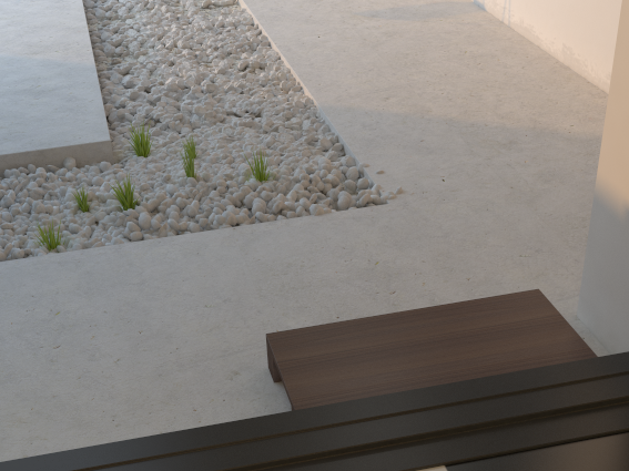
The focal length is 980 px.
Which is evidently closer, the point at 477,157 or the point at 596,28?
the point at 477,157

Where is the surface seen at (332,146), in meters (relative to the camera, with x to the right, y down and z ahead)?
(0.06, -0.32, 3.72)

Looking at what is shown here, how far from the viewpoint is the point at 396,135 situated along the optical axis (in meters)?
3.68

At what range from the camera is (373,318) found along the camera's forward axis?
2401 mm

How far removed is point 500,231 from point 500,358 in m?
0.83

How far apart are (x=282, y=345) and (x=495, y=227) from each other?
0.98 meters

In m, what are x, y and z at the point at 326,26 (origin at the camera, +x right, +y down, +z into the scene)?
(0.05, -1.00, 4.93)

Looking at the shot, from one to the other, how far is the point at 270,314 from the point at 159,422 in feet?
1.70

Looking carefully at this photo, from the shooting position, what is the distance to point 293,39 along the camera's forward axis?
15.6ft

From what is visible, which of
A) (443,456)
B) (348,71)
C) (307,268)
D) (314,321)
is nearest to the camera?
(443,456)

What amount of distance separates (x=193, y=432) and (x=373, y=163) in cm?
170

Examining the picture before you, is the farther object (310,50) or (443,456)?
(310,50)

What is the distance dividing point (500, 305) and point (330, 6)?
313cm

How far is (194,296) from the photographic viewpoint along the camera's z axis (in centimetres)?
272

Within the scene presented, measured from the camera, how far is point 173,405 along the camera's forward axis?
2279 mm

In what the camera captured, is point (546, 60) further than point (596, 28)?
Yes

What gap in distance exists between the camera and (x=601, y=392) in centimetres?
203

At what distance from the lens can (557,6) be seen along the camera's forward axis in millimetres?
4290

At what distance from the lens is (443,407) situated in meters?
2.00

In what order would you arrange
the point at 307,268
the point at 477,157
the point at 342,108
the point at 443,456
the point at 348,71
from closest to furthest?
the point at 443,456
the point at 307,268
the point at 477,157
the point at 342,108
the point at 348,71

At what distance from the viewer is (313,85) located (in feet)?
13.8

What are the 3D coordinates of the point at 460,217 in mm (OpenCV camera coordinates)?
(450, -51, 3082)

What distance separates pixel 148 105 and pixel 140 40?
1.05m
